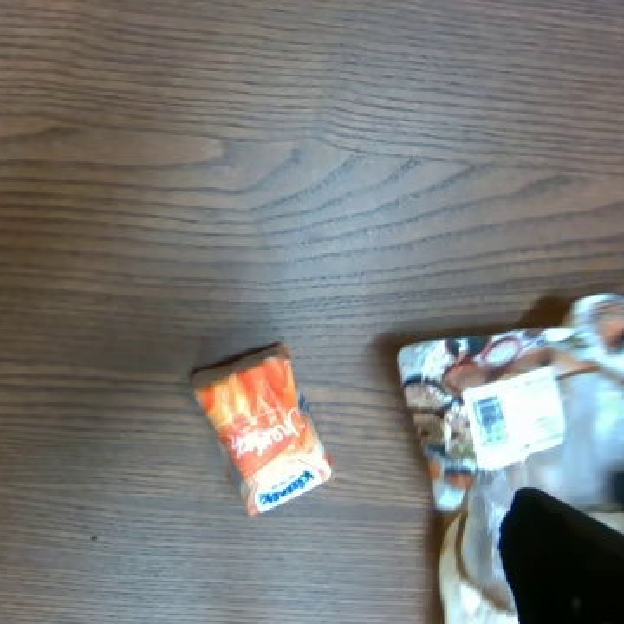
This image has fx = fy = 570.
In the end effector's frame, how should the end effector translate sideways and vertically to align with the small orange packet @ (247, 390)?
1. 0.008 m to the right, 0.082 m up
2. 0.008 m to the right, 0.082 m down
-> 2
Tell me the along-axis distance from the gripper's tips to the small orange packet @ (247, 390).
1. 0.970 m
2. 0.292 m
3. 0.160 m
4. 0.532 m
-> 3
